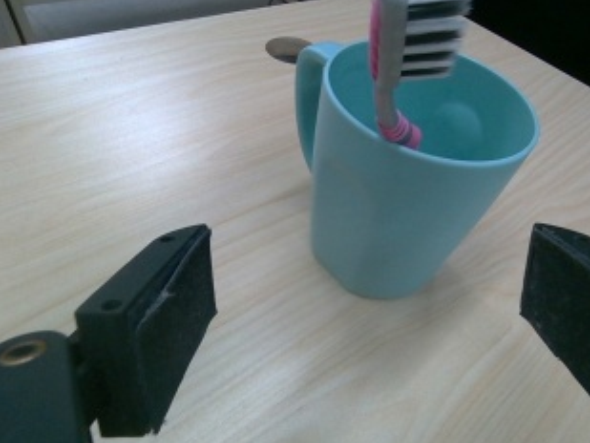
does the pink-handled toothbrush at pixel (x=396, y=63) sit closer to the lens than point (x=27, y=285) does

yes

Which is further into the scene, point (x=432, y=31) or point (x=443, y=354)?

point (x=443, y=354)

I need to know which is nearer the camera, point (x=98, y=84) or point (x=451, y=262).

point (x=451, y=262)

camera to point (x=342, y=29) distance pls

41.7 cm

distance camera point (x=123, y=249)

21.8 cm

